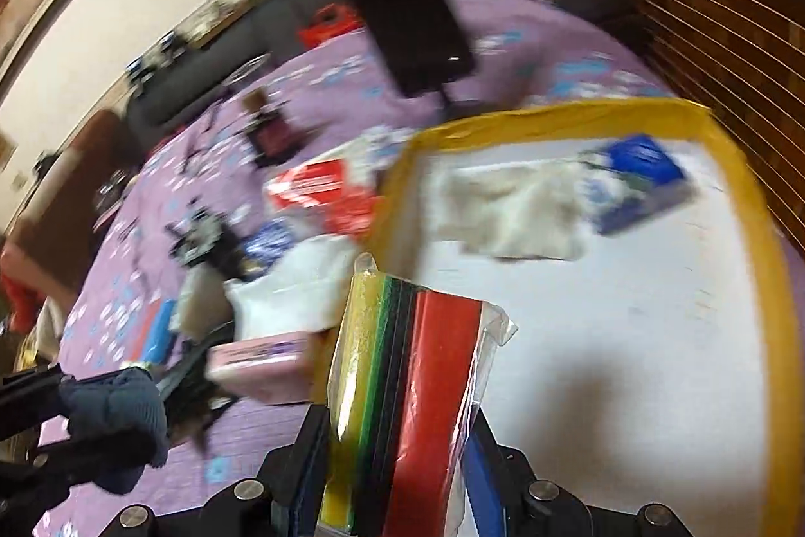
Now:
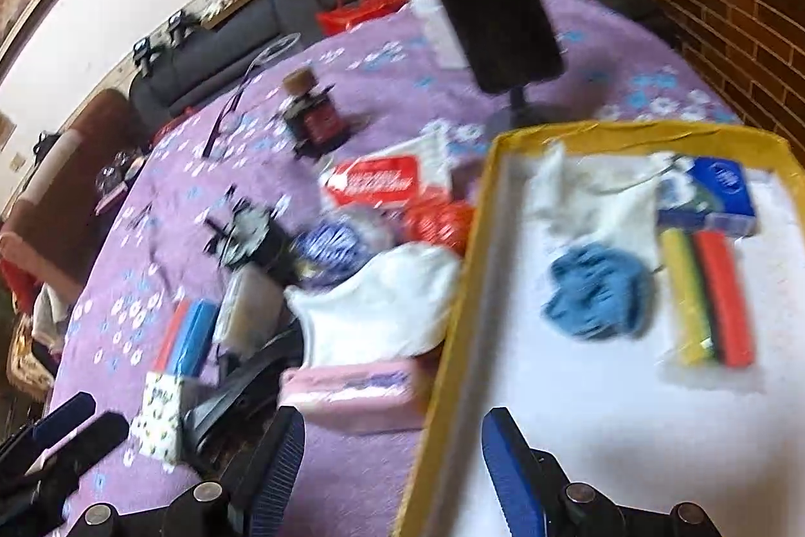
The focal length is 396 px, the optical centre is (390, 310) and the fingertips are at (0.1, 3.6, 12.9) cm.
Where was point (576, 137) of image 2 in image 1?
[488, 129]
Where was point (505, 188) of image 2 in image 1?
[417, 180]
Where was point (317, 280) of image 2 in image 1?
[259, 275]
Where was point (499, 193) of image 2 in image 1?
[412, 186]
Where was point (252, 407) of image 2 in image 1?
[198, 385]
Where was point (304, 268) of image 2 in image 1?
[250, 264]
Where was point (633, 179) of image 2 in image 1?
[544, 161]
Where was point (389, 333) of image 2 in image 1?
[297, 312]
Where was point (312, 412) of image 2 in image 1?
[230, 379]
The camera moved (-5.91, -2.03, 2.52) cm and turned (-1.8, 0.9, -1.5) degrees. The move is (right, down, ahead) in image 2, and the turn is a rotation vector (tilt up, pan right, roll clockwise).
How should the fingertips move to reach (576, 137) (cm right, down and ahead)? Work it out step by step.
In image 1: (488, 129)
Lens distortion: too large to triangulate
Depth by eye ≈ 23.2 cm
Right of the camera ≈ 12.8 cm
Down from the camera ≈ -11.9 cm
From the fingertips = (right, down, depth) − fingertips = (12.8, -11.9, 23.2) − (0.1, 3.6, 12.9) = (12.7, -15.5, 10.3) cm
Between the fingers? no
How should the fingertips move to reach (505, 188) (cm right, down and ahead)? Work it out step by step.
In image 1: (417, 180)
Lens distortion: small
With the camera's turn undone = (417, 180) rotated by (1.8, -0.9, 1.5) degrees = (415, 167)
Parallax in x = 415 − 505 = -90 px
Pixels from centre = 415 − 390 = 25 px
Depth = (focal length × move right − pixels from centre × move ahead) / parallax = (396 × (-5.91) − 25 × 2.52) / (-90) = (-2340.36 − 63) / (-90) = -2403.36 / (-90) = 26.7 cm
Right of the camera ≈ 8.3 cm
Down from the camera ≈ -8.8 cm
From the fingertips = (right, down, depth) − fingertips = (8.3, -8.8, 26.7) − (0.1, 3.6, 12.9) = (8.2, -12.4, 13.8) cm
Between the fingers? no
